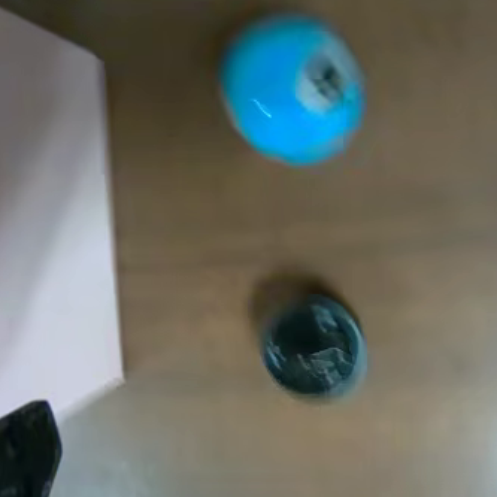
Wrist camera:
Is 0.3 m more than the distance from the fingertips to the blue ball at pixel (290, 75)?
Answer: Yes
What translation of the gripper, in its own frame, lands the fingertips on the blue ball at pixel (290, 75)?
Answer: Left by 0.001 m / up by 0.055 m / forward by 0.134 m
